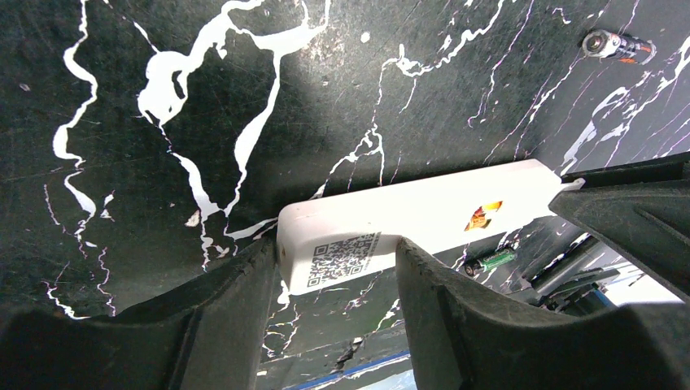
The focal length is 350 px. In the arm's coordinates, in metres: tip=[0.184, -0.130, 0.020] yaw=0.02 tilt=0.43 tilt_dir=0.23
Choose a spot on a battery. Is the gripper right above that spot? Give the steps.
Battery: at (618, 45)
Going straight down, the gripper lands at: (333, 240)
Offset right in the picture ≈ 0.127 m
Offset up in the picture ≈ 0.063 m
Picture right, in the arm's axes = (cos(yaw), sin(yaw)) = (cos(0.02), sin(0.02)) = (1.000, 0.020)
Picture up, in the arm's axes = (-sin(yaw), cos(yaw)) = (-0.020, 1.000)
Move = offset right * picture right + offset up * picture up = 0.127 * (1.000, 0.020) + 0.063 * (-0.020, 1.000) = (0.126, 0.066) m
New position = tip + move = (0.184, -0.130) + (0.126, 0.066) = (0.310, -0.064) m
Length of the move = sqrt(0.126^2 + 0.066^2) = 0.142 m
Lined up (within 0.02 m)? 0.142 >= 0.02, so no
